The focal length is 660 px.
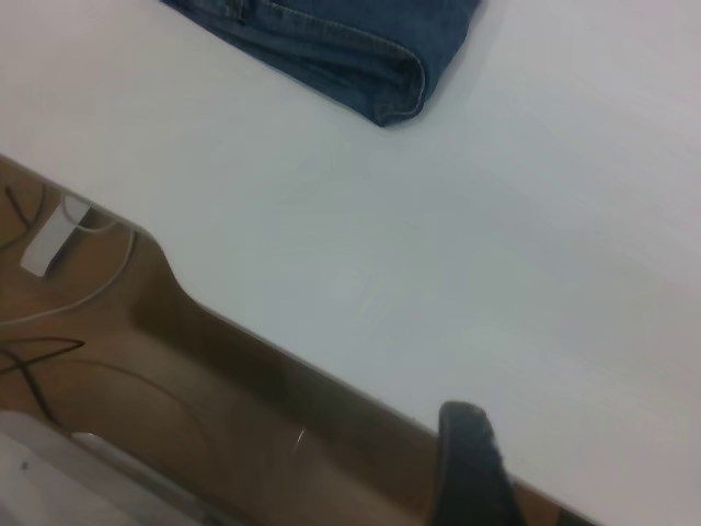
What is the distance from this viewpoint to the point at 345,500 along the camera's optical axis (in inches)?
41.58

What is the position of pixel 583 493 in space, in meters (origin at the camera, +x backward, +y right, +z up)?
(-0.368, 0.131, -0.123)

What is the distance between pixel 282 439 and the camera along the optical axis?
1.09 m

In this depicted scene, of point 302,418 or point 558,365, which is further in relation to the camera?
point 302,418

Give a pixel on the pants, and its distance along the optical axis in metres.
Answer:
(362,55), 0.438 metres

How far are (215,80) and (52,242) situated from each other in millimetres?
859

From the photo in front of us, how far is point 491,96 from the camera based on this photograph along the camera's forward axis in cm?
44.4

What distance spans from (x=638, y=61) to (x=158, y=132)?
0.32 metres

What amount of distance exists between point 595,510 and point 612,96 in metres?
0.26

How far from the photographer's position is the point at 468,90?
44.8cm

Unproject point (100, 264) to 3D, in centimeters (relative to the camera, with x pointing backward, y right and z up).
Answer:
(-121.3, -44.2, 0.8)

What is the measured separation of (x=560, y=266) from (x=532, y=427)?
97mm

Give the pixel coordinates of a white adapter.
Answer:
[44,241]

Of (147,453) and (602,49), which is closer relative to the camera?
(602,49)

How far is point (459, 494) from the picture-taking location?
0.09 meters

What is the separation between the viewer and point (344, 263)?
1.358ft

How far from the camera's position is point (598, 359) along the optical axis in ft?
1.27

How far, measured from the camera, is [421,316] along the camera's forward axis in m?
0.40
